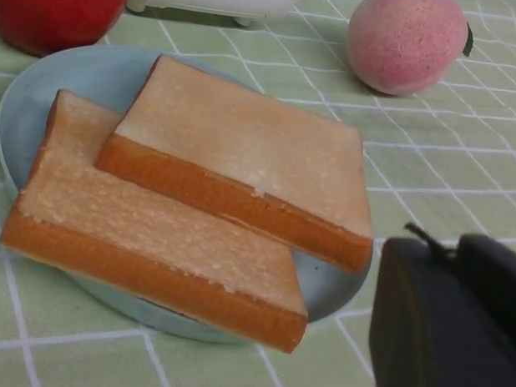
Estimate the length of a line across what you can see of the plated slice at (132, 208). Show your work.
Actual size ≈ 10.2 cm
Edges: (32, 168), (297, 275)
Size in the image = √((297 − 32)² + (275 − 168)²) = 286 px
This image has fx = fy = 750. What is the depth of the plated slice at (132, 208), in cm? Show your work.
Depth = focal length × actual size / size in the image = 750 × 10.2 / 286 = 26.7 cm
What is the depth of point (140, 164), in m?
0.273
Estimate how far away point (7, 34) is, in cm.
39.9
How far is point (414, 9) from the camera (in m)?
0.490
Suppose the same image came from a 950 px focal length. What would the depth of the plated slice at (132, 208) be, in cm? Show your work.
Depth = focal length × actual size / size in the image = 950 × 10.2 / 286 = 33.9 cm
